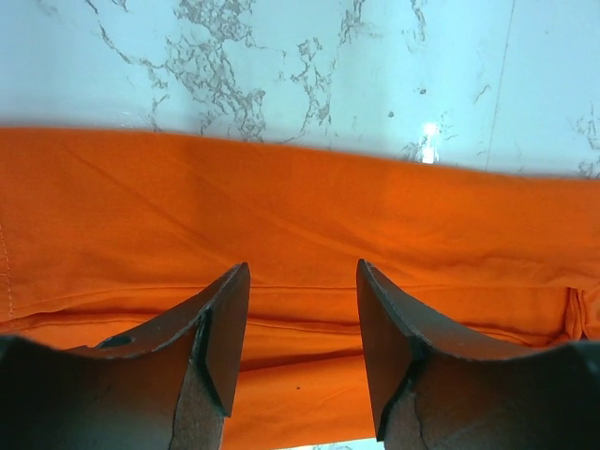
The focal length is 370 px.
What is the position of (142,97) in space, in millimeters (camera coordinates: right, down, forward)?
(-76, -60, 170)

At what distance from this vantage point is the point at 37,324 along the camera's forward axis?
0.184 meters

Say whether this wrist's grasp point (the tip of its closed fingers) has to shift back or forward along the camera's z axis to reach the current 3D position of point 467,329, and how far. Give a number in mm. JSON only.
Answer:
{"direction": "back", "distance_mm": 67}

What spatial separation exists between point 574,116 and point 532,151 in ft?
0.121

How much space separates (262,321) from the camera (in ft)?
0.715

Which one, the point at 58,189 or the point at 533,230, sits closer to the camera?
the point at 58,189

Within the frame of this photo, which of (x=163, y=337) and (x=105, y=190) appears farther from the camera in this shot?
(x=105, y=190)

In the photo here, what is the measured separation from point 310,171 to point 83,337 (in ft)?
0.490

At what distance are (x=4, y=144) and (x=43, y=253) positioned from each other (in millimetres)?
52

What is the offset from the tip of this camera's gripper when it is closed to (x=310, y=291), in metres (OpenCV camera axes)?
(0.005, 0.021, 0.075)

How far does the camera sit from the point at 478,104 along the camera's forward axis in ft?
0.718

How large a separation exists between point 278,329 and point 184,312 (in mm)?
138

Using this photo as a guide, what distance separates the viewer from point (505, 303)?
0.894 feet

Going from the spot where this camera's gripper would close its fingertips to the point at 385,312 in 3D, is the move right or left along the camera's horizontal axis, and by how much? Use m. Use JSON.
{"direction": "right", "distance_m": 0.022}

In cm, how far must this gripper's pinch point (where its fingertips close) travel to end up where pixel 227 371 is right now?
5.4

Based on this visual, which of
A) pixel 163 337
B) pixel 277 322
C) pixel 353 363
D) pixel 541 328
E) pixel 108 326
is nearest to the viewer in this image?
pixel 163 337

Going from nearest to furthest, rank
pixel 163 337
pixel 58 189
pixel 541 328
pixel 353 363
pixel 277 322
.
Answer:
pixel 163 337, pixel 58 189, pixel 277 322, pixel 353 363, pixel 541 328

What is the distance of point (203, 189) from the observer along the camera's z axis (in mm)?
188

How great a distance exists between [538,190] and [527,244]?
1.48 inches

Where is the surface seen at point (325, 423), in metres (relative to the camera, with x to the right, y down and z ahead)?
(0.015, 0.139, 0.258)

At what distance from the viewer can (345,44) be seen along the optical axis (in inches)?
7.38

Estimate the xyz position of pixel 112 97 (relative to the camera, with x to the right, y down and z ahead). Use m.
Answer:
(-0.089, -0.059, 0.167)

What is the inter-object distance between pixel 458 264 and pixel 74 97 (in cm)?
23.9

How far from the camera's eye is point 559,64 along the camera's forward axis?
225 millimetres

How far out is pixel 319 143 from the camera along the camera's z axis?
200 millimetres

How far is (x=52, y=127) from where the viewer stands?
6.41 inches

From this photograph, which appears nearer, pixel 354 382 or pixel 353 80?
pixel 353 80
